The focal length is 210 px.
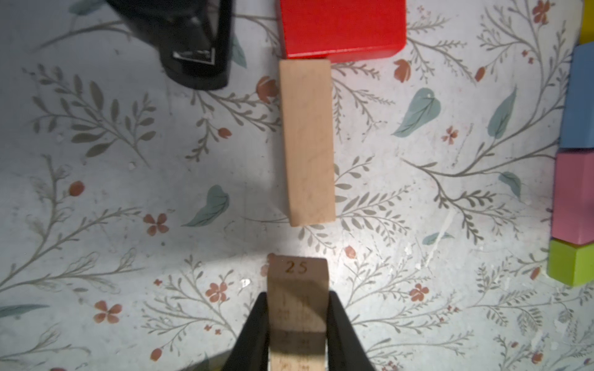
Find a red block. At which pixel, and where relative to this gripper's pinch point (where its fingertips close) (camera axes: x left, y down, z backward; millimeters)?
(341,25), offset (-20, -118, 2)

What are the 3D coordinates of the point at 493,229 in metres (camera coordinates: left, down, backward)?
(-0.140, 0.030, -0.147)

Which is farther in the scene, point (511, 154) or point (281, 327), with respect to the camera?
point (511, 154)

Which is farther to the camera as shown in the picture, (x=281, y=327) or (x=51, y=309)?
(x=51, y=309)

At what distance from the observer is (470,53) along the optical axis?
4.80 inches

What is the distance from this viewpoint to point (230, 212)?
0.375ft

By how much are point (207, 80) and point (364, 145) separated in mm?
88

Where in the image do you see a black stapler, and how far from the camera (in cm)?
(192, 42), 6.6 cm

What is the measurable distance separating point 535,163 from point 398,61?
0.12 meters

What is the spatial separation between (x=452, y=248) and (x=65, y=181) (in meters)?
0.23

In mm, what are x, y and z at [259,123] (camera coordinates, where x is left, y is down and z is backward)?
(19, -30, -109)

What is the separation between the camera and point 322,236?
0.413 ft

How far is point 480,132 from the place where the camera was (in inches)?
5.20

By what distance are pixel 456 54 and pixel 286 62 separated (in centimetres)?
10.3

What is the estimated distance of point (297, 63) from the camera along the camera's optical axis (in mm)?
94

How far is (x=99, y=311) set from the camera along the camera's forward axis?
111mm

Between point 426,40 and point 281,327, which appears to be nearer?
point 281,327

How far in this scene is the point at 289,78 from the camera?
3.74 inches

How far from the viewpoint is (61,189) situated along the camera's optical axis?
0.324 ft
